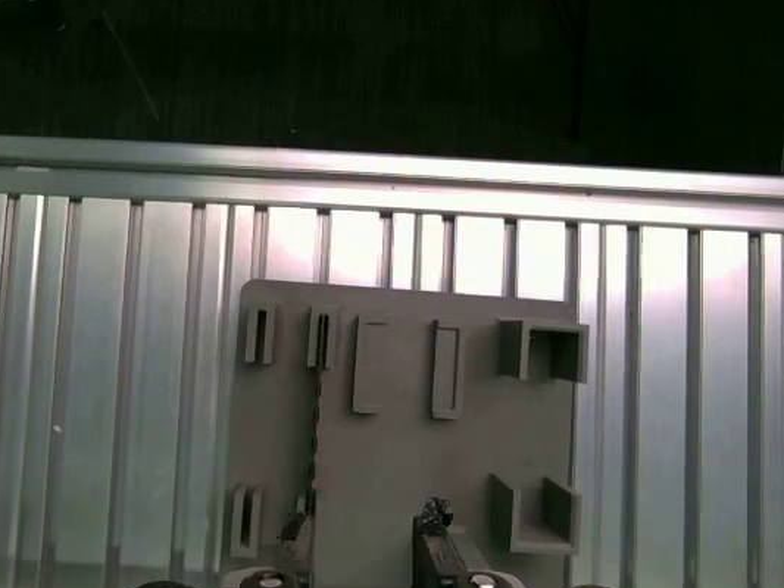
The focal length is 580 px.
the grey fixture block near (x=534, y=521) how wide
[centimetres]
5
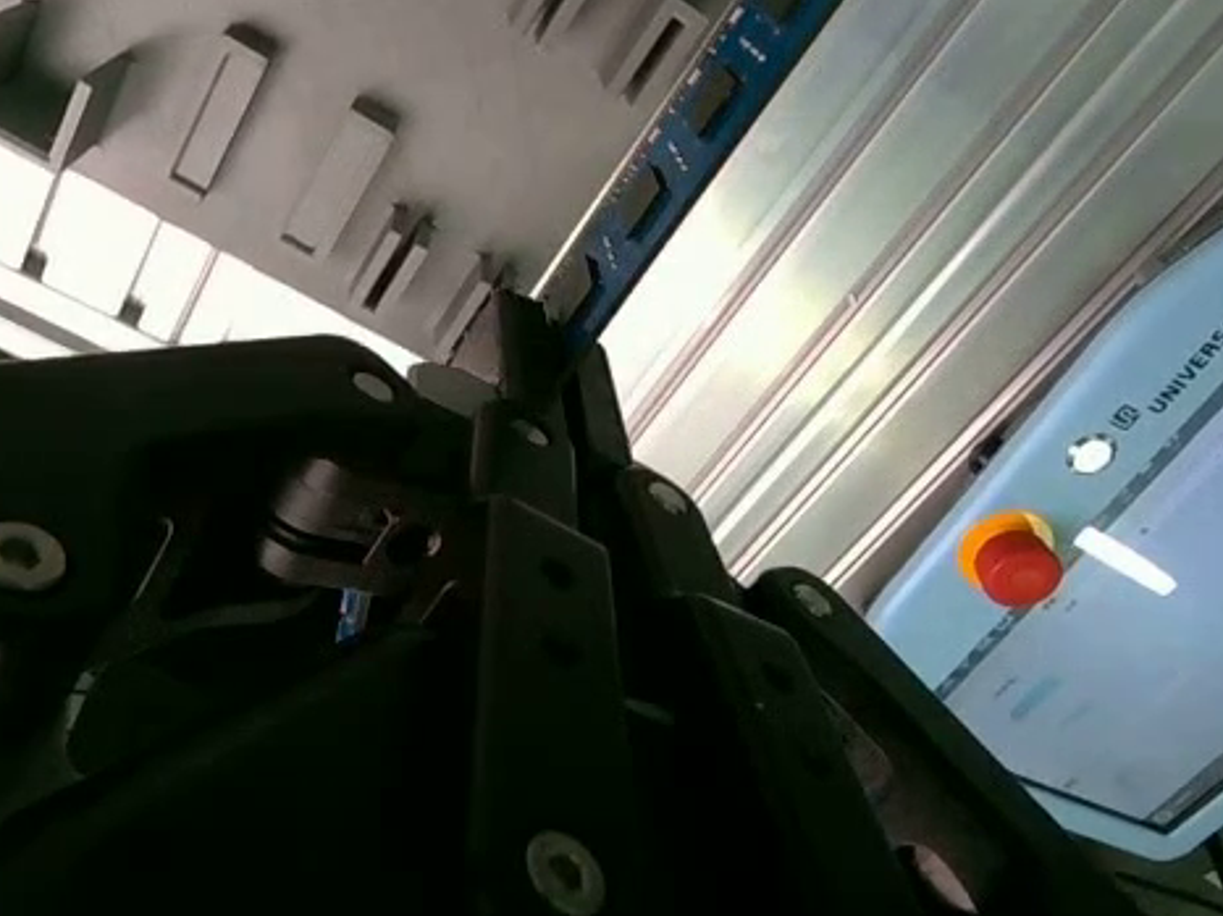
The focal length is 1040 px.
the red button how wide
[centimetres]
3
